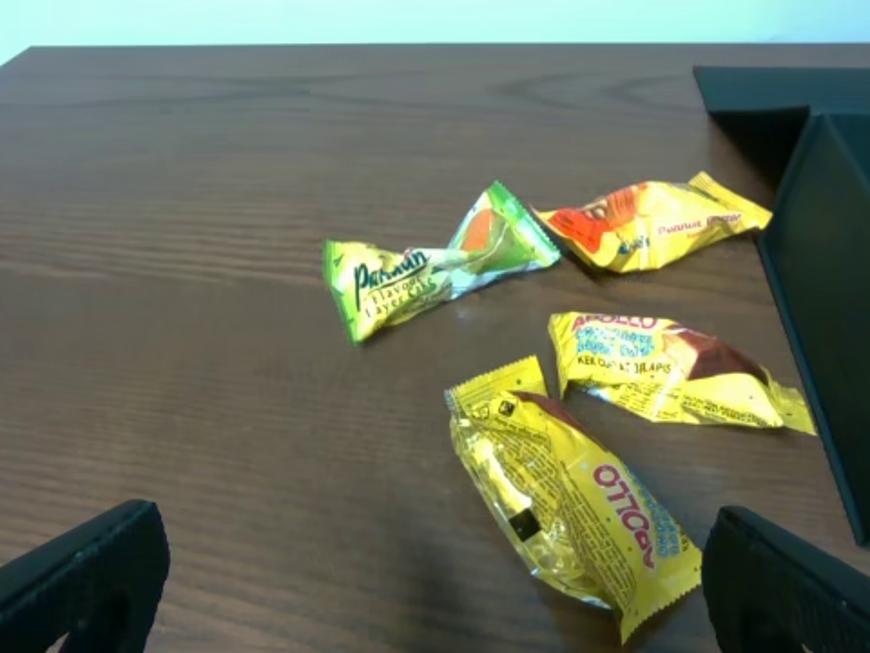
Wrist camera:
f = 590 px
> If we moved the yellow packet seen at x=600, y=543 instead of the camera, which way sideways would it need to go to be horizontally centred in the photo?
left
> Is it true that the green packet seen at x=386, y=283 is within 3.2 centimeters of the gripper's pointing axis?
no
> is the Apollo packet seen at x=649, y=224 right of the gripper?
yes
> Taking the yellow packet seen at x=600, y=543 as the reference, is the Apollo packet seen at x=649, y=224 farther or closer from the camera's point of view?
farther
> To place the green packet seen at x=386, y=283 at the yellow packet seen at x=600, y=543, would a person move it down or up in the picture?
down
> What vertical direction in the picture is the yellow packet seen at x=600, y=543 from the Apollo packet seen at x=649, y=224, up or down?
down
